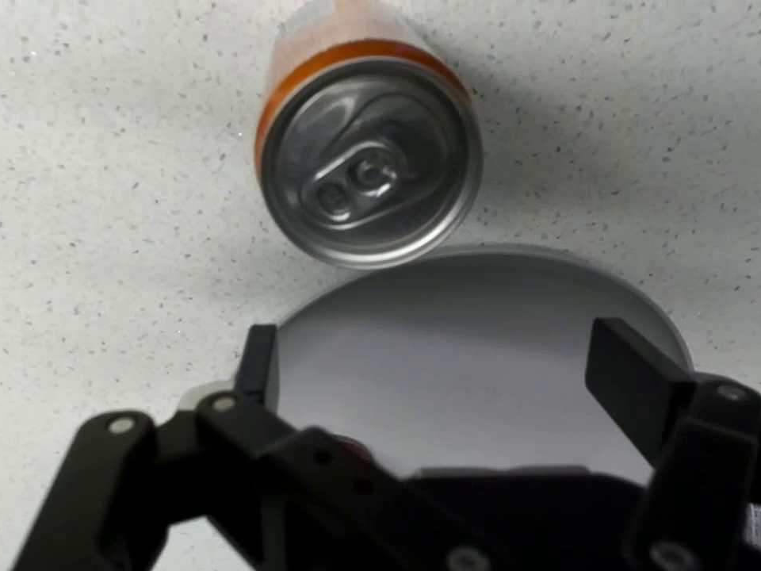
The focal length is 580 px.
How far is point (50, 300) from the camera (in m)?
0.278
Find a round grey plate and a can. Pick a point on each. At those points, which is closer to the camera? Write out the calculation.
Round grey plate: at (434, 354), depth ~ 30.1 cm
Can: at (367, 133), depth ~ 13.5 cm
Compare the depths: 13.5 < 30.1
Answer: can
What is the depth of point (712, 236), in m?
0.274
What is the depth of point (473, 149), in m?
0.138
